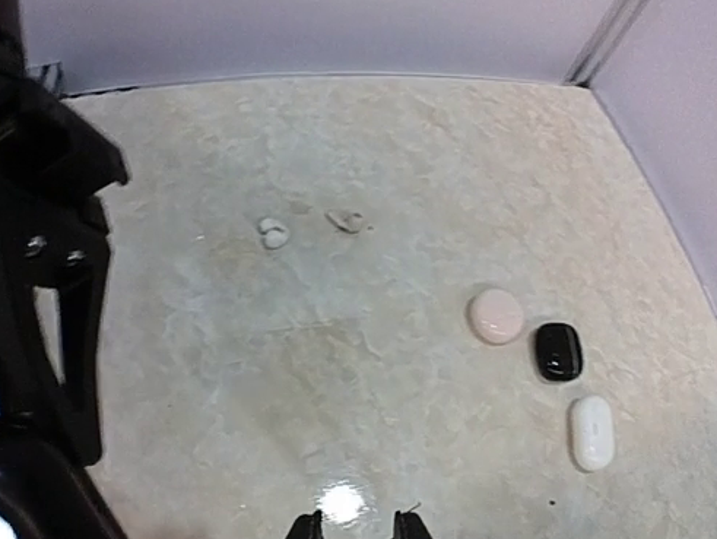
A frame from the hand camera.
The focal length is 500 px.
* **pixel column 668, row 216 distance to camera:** 566 mm
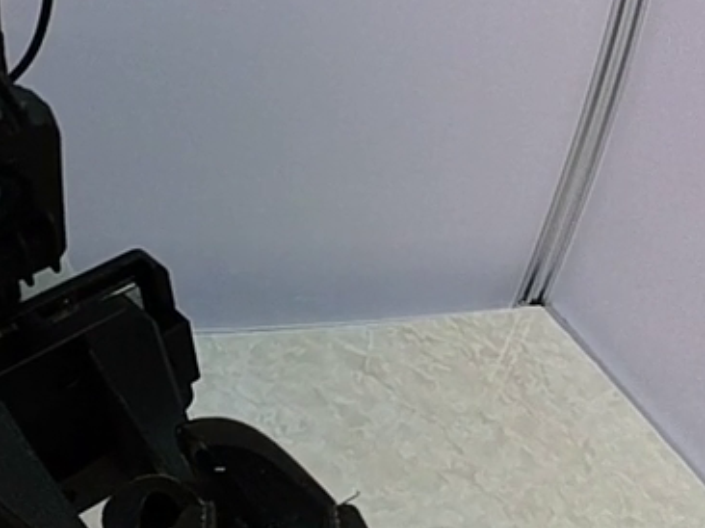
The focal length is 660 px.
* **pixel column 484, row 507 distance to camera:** 542 mm
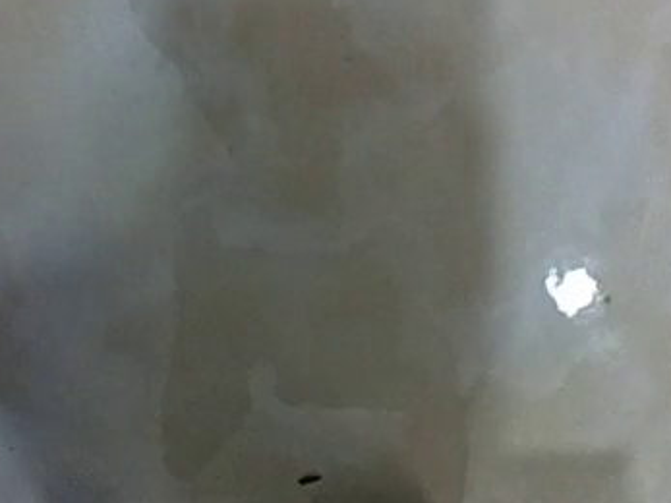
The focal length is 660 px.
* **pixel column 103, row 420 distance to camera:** 100 mm
